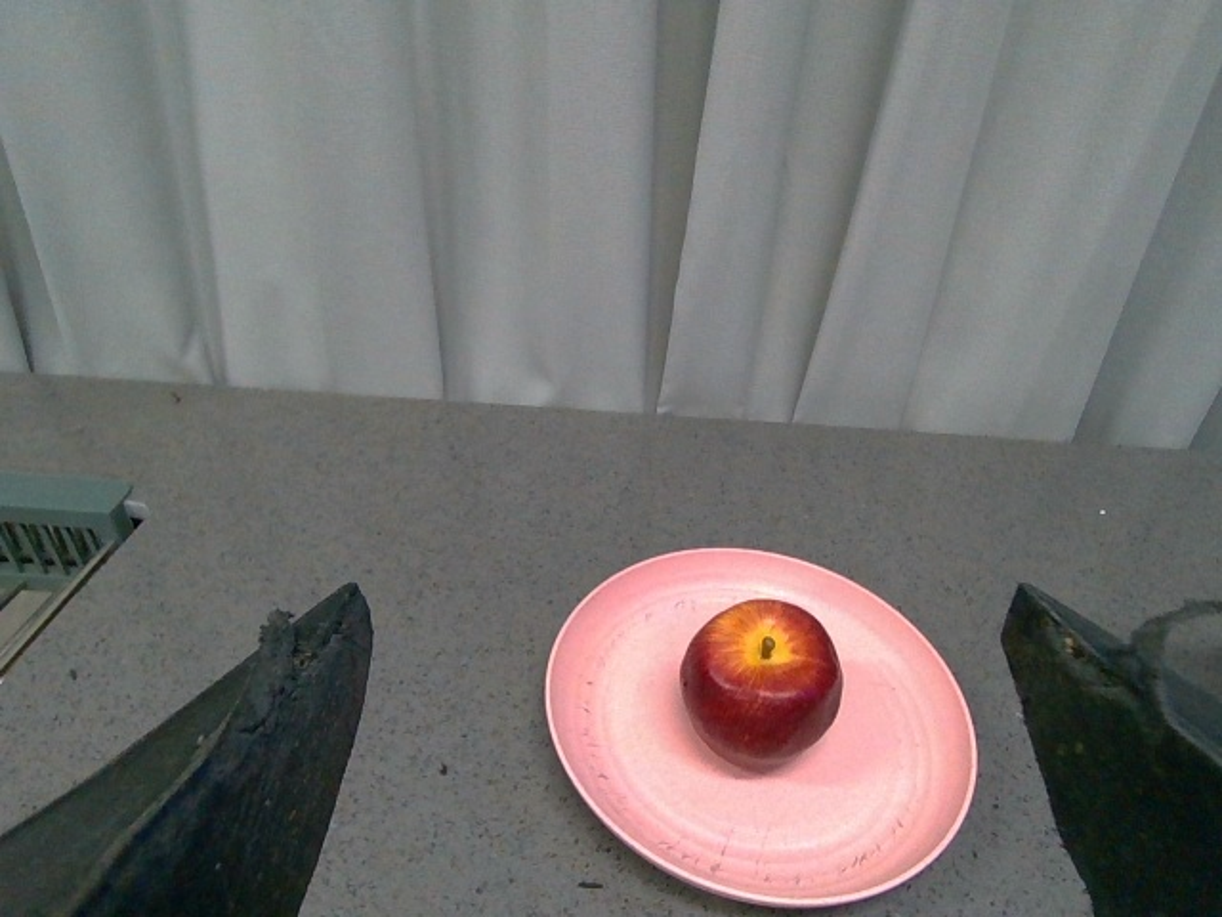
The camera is 0.349 m above the table.
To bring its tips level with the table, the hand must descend 0.279 m.
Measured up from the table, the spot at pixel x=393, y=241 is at 0.150 m.
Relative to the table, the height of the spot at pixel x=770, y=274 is 0.141 m.
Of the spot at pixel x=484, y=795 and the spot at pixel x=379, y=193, the spot at pixel x=484, y=795 is lower.
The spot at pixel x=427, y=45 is 0.295 m above the table.
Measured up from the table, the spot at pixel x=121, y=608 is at 0.000 m.
